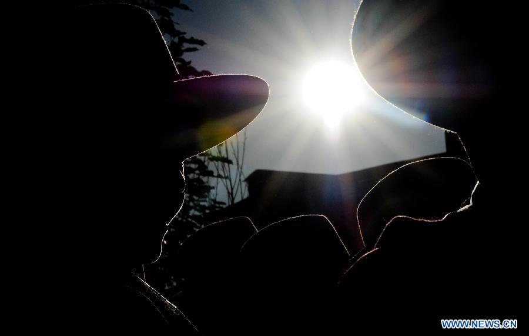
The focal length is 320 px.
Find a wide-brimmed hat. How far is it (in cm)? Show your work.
Pixel: (150, 82)
Edges: (64, 37), (240, 129)
Size in pixels = sqrt((240 - 64)**2 + (129 - 37)**2) = 199 px
True size ~ 25.0 cm
Distance from the camera = focal length * true size / size in pixels = 320 * 25.0 / 199 = 40.2 cm
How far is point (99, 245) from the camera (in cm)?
33.4
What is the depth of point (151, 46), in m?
0.421
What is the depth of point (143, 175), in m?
0.375
